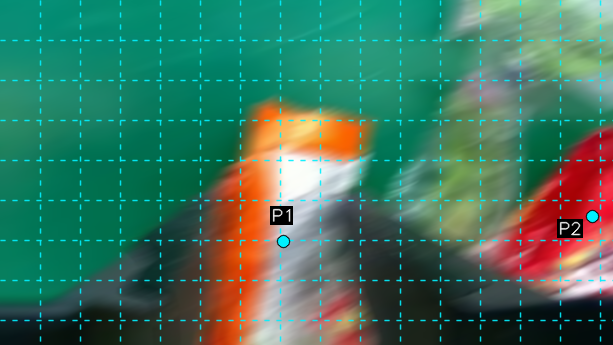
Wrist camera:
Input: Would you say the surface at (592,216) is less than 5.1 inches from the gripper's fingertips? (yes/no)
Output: yes
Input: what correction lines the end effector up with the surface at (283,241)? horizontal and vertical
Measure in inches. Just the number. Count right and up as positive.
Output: -0.1, -0.2
